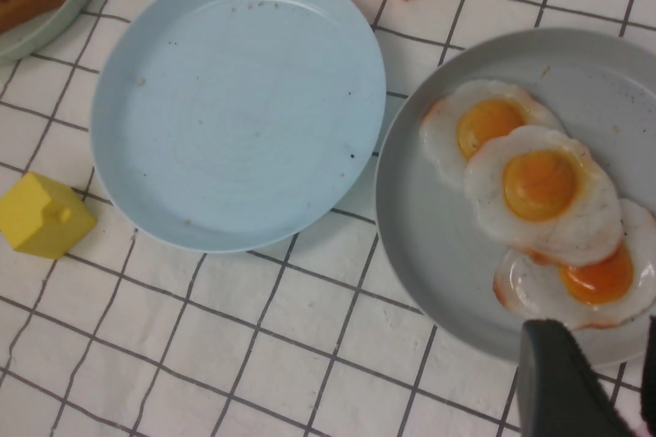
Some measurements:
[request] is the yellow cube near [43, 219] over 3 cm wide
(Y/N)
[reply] Y
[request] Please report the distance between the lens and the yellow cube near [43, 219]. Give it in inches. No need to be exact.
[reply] I'd estimate 13 in.
